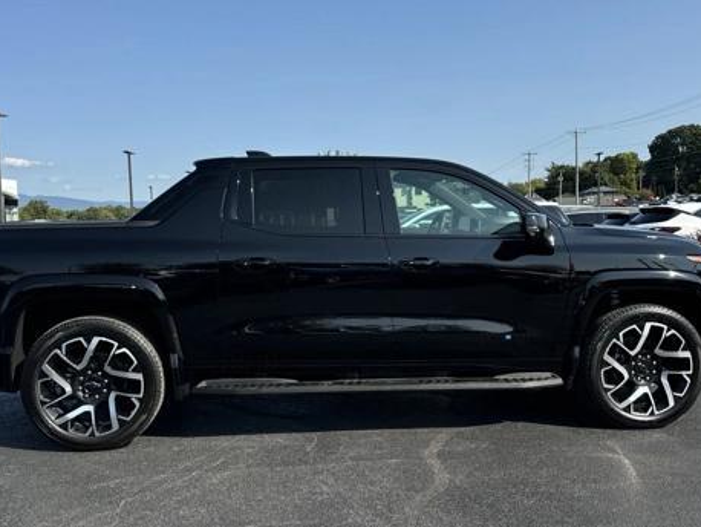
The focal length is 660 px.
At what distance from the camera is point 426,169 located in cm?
437

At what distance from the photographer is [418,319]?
13.5 feet

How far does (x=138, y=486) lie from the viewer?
3.62 metres

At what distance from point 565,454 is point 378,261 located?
64.0 inches

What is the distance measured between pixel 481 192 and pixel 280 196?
51.5 inches

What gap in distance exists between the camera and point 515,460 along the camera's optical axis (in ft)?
13.0

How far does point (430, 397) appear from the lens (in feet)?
17.1

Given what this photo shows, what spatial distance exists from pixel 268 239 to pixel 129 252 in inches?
33.4

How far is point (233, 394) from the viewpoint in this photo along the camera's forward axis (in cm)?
405

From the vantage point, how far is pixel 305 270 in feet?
13.3

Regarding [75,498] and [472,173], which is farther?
[472,173]

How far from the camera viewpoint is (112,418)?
13.2ft

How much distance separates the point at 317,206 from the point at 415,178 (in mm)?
679

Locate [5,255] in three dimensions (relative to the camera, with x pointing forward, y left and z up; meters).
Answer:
(3.93, 2.09, 0.05)

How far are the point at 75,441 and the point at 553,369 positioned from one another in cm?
306

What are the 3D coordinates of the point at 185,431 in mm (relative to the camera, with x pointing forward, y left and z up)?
(4493, 1130, -1149)

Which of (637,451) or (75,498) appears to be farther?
(637,451)

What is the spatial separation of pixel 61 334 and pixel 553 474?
9.85 ft

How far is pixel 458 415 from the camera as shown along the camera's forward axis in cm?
478

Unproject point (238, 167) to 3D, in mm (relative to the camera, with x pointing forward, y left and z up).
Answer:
(4260, 729, 619)
